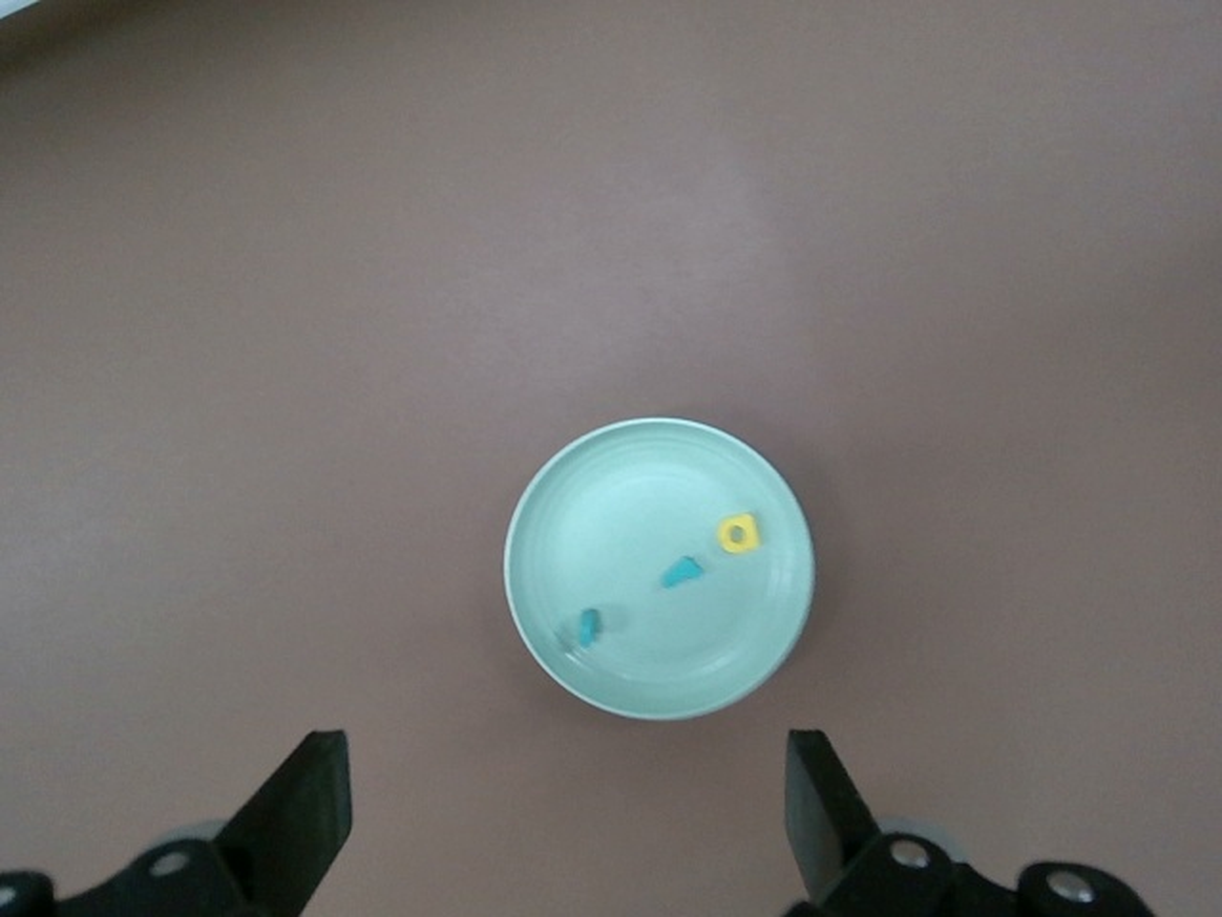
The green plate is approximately 20 cm in width.
